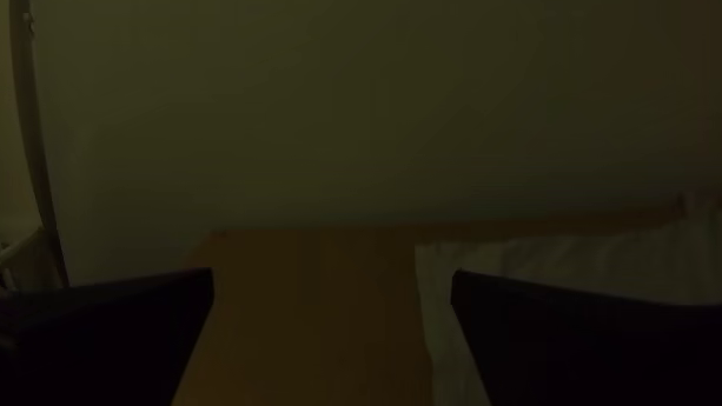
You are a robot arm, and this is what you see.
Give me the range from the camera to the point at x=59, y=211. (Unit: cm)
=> 61.5 centimetres
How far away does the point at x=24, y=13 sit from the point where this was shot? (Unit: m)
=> 0.485 metres
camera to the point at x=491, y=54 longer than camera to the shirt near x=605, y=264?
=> Yes
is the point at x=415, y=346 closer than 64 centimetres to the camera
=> Yes
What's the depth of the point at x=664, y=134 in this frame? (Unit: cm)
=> 55.1 centimetres
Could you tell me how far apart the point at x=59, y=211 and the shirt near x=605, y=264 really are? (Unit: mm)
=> 881 millimetres
